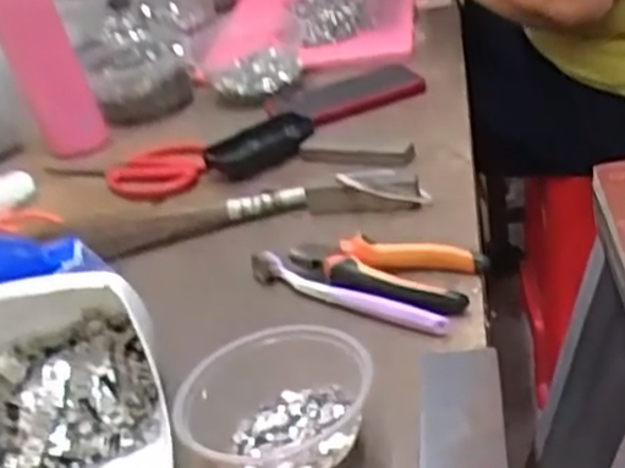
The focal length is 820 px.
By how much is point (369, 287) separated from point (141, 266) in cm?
21.7

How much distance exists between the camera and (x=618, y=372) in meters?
0.850

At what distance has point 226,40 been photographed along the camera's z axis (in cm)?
113.8

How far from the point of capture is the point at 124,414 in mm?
519

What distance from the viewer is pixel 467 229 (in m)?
0.679

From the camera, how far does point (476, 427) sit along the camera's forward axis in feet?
1.488

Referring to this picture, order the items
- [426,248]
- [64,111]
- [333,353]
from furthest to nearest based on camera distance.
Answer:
[64,111], [426,248], [333,353]

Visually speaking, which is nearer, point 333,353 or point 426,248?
point 333,353

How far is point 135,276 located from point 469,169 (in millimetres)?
297

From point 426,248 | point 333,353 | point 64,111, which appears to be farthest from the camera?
point 64,111

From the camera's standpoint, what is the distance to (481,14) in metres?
1.103

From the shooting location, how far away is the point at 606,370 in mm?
853

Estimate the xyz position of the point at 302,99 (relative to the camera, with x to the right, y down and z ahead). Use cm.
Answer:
(-0.5, -15.8, 101.3)

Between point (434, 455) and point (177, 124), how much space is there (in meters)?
0.637

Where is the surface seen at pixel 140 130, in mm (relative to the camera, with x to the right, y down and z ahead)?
(-181, -112, 979)

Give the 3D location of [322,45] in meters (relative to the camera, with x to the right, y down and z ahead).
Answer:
(0.019, -0.228, 1.040)

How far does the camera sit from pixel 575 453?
926mm

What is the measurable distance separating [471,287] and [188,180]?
0.353m

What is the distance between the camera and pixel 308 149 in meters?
0.834

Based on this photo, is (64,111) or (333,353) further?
(64,111)

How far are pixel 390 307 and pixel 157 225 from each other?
26.4 cm

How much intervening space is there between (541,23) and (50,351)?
2.600 feet
